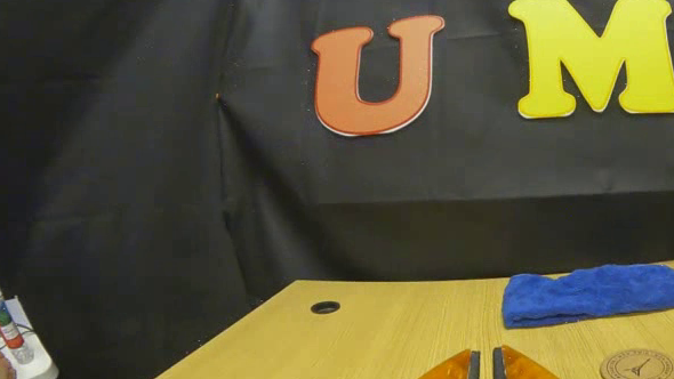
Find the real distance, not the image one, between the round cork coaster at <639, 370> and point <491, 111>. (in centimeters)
about 56 cm

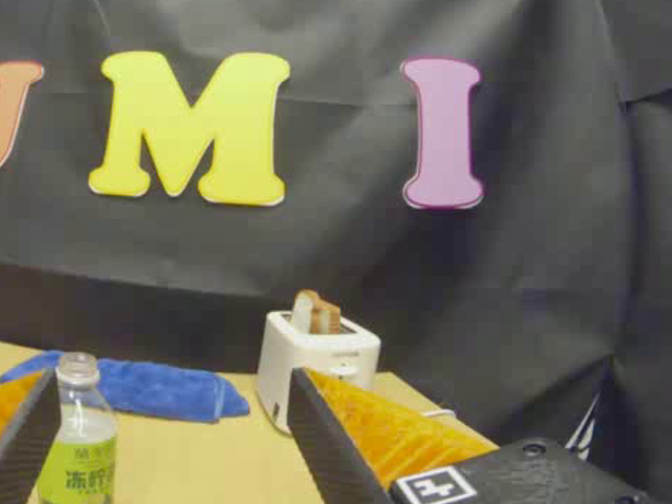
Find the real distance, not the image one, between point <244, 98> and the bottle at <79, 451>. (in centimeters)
about 70 cm

